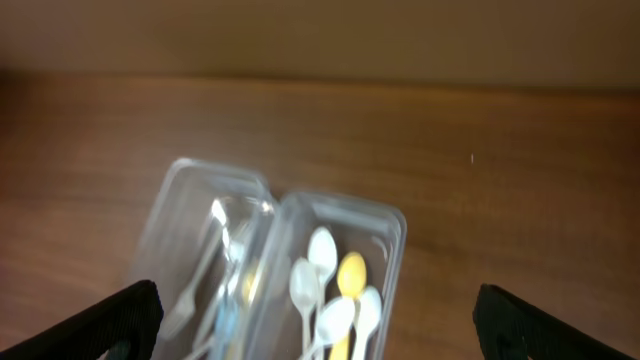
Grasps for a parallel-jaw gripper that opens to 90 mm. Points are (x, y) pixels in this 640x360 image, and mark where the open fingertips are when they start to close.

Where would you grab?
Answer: [[226, 193], [235, 161]]

